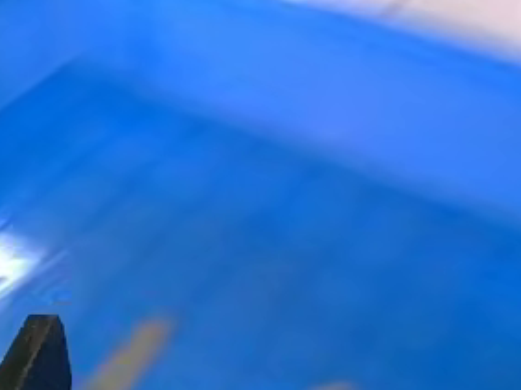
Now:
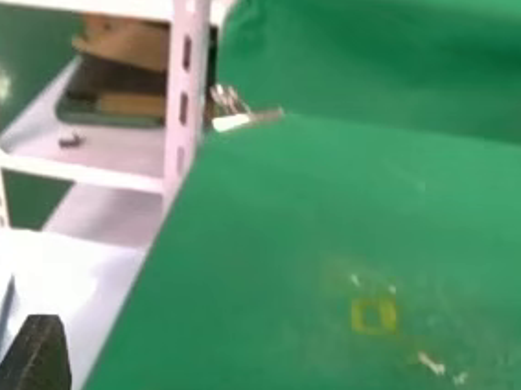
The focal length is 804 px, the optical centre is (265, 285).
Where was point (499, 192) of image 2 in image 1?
out of view
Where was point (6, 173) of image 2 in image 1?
hidden
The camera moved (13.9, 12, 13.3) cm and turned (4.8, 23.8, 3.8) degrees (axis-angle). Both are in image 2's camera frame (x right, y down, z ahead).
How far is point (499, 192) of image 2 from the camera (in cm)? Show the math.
Match in image 1: out of view, so can't triangulate
Depth by eye ≈ 68.5 cm
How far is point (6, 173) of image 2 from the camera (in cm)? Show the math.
Match in image 1: hidden, so can't triangulate
Depth by eye ≈ 221.4 cm
